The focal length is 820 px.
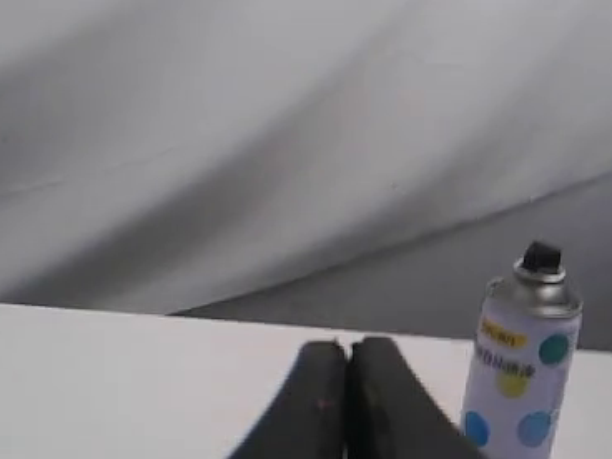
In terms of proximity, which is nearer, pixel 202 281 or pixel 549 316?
pixel 549 316

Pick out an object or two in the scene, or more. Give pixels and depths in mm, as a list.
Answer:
- white table (14, 418): 553 mm
- spray can (526, 383): 485 mm

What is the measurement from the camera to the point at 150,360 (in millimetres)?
651

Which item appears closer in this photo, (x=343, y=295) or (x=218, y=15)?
(x=218, y=15)

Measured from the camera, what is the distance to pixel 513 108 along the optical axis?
0.96 metres

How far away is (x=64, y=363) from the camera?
631 mm

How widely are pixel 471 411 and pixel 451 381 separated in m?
0.16

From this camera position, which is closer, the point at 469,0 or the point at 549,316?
the point at 549,316

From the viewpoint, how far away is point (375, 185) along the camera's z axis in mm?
971

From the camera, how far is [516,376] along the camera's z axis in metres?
0.48

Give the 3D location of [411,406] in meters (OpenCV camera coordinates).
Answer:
(0.013, 0.022, 0.100)

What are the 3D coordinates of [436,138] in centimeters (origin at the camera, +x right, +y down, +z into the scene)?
(15.5, -10.8, 96.2)

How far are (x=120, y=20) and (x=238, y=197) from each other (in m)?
0.23

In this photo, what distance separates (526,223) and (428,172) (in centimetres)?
14.8

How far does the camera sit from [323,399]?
104 mm

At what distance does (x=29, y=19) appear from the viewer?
2.879ft

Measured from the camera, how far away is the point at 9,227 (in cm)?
94.4

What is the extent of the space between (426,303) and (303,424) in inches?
37.77
